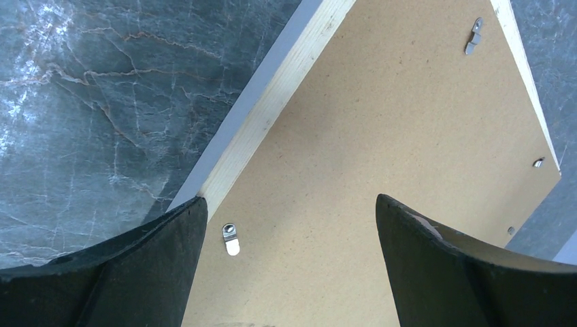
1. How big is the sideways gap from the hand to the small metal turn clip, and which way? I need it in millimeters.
36 millimetres left
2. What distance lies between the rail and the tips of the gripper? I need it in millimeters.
48 millimetres
